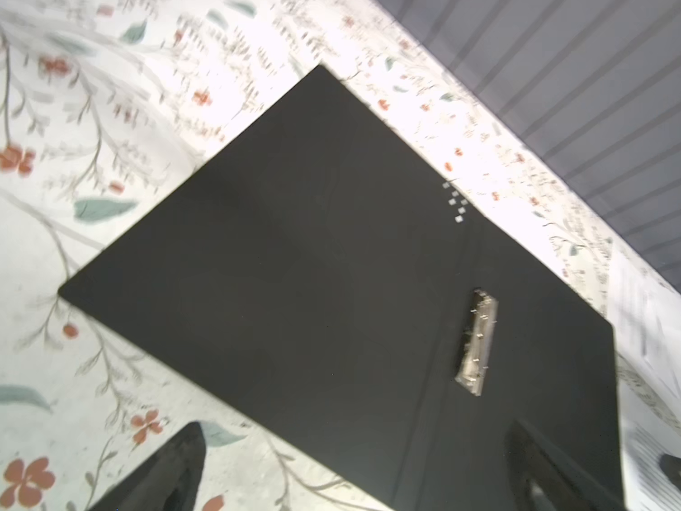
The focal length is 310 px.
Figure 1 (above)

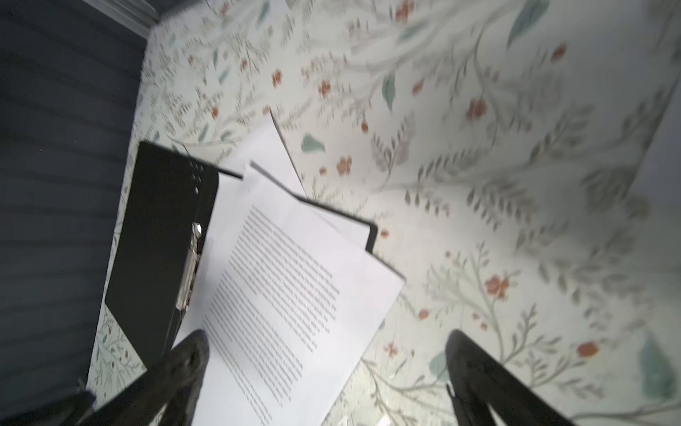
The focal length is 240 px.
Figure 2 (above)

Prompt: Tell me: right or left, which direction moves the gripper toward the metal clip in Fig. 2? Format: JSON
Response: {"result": "left"}

